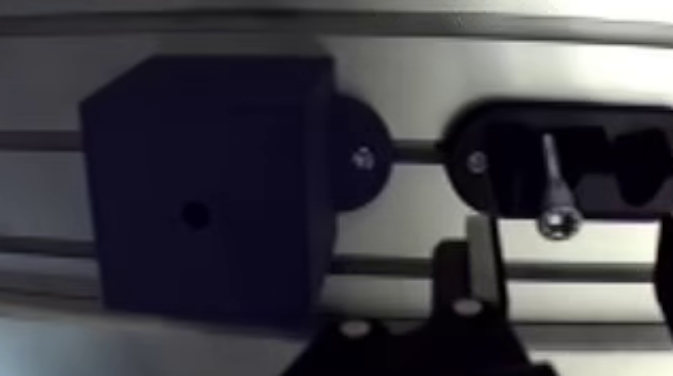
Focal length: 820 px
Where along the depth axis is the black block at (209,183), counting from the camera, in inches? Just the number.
10.1

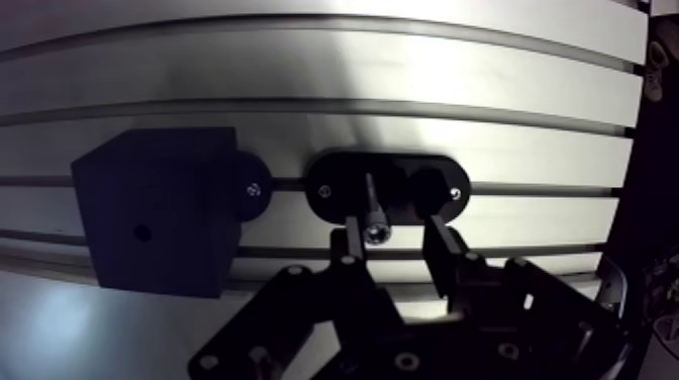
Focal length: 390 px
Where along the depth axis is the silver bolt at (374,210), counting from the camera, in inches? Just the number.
7.9

